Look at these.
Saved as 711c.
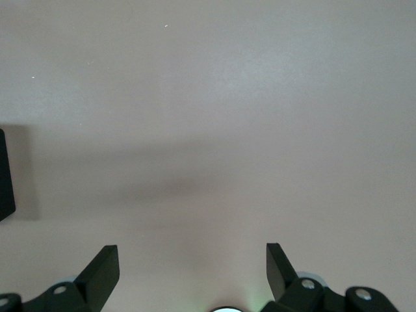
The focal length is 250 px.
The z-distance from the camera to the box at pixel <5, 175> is 63.5 cm.
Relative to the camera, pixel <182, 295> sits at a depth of 70.8 cm.
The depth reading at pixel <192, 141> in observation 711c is 61.3 cm.
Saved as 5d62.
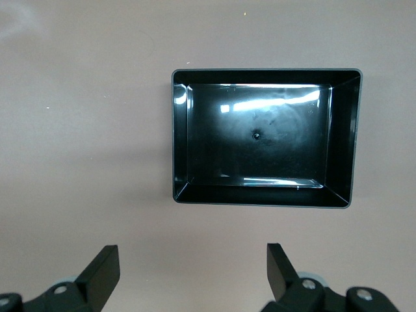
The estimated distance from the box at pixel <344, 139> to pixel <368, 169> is 11.2 cm.
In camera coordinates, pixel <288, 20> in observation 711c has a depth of 54.5 cm.
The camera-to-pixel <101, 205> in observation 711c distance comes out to 66.0 cm.
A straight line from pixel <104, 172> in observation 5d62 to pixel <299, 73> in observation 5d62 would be 46.9 cm long.
